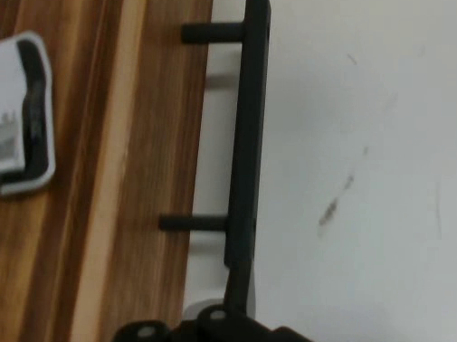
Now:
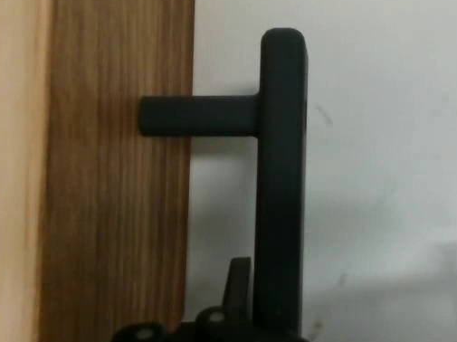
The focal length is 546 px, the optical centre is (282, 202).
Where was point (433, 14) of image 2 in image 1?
[415, 7]
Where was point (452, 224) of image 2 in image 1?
[429, 116]
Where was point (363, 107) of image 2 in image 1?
[375, 55]
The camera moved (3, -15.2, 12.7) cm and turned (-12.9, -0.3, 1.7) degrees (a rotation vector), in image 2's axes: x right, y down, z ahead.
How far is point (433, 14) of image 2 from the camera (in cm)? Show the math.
In image 1: (415, 7)
Lens distortion: small
Without the rotation = (415, 7) rotated by (12.9, 0.3, -1.7) degrees = (425, -152)
Parallax in y = -152 - 14 = -166 px
Pixels from centre = -152 - 202 = -354 px
Depth = (focal length * move down - pixels from centre * move ahead) / parallax = (546 * (-15.2) - (-354) * 12.7) / (-166) = (-8299.2 - (-4495.8)) / (-166) = -3803.4 / (-166) = 22.9 cm
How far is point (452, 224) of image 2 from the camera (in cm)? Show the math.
In image 1: (429, 116)
Lens distortion: small
Without the rotation = (429, 116) rotated by (12.9, 0.3, -1.7) degrees = (437, -22)
Parallax in y = -22 - 224 = -246 px
Pixels from centre = -22 - 202 = -224 px
Depth = (focal length * move down - pixels from centre * move ahead) / parallax = (546 * (-15.2) - (-224) * 12.7) / (-246) = (-8299.2 - (-2844.8)) / (-246) = -5454.4 / (-246) = 22.2 cm
